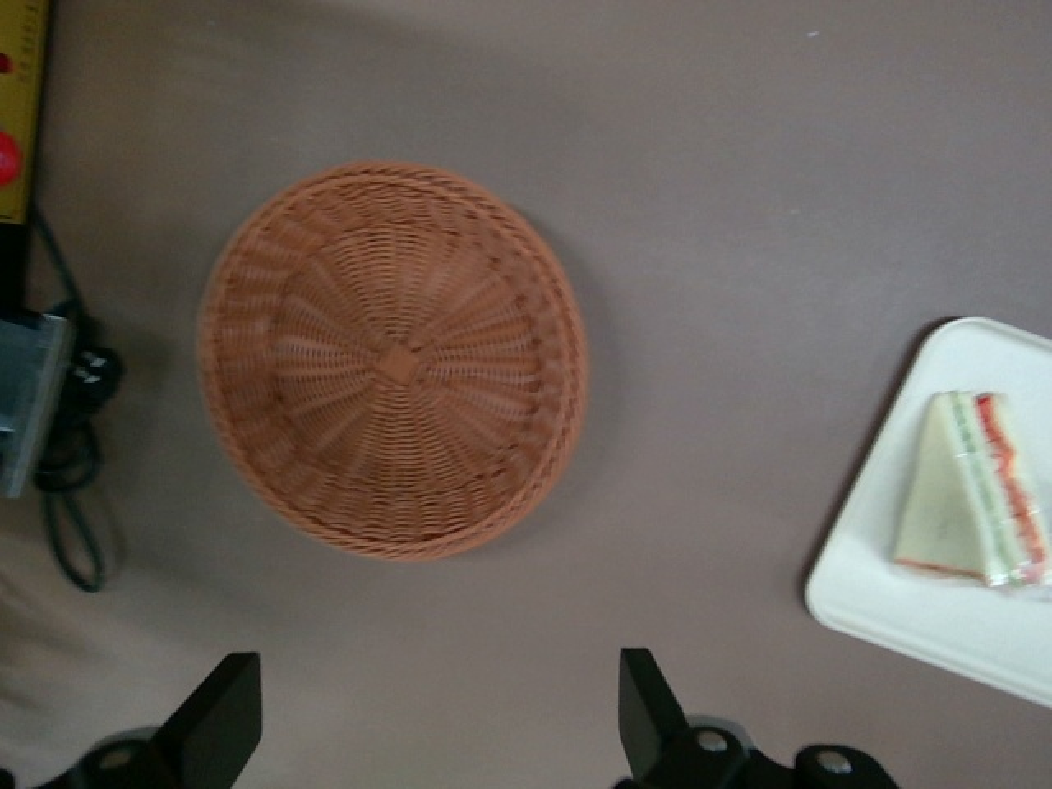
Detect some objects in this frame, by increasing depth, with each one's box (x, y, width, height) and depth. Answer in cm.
sandwich: [894, 391, 158, 194], 43.7 cm
brown wicker basket: [199, 163, 388, 398], 50.8 cm
white tray: [807, 317, 245, 390], 51.5 cm

